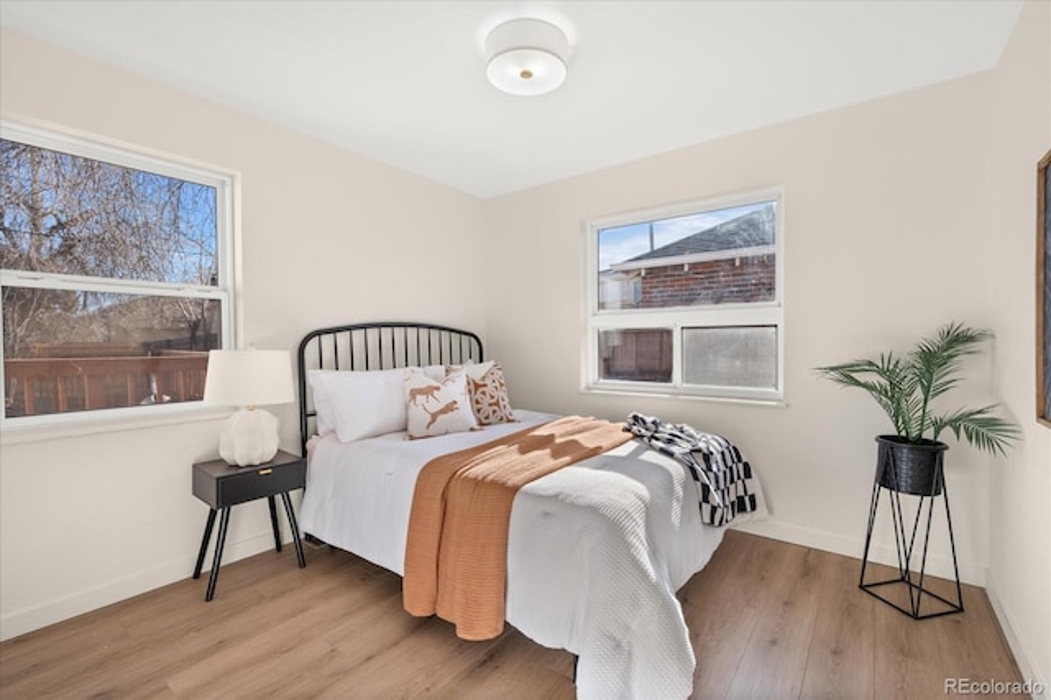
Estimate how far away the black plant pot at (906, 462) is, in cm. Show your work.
Opposite edges: (876, 466), (943, 466)
True size ~ 28.8 cm
Apparent size = 943 - 876 = 67 px
Focal length ~ 490 px
Distance = focal length * true size / apparent size = 490 * 28.8 / 67 = 210.6 cm
